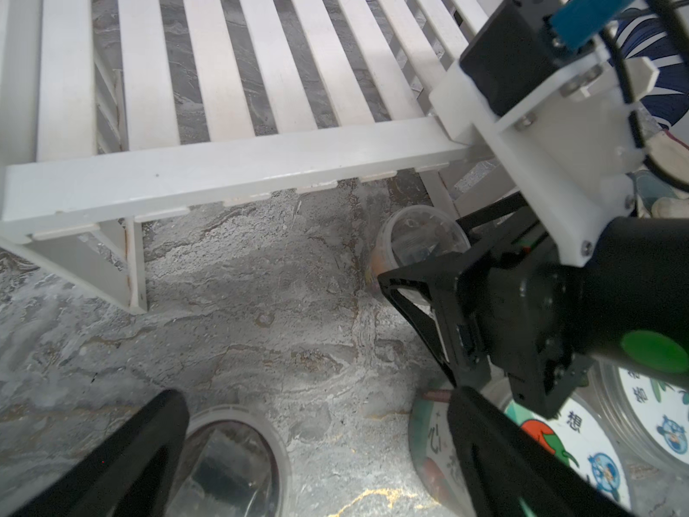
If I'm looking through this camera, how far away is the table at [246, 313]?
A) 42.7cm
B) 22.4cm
B
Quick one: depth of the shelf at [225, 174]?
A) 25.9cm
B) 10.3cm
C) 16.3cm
B
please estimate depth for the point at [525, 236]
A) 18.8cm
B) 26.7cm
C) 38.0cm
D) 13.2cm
D
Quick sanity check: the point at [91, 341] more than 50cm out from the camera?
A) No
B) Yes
A
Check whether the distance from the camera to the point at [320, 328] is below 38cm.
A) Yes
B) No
A
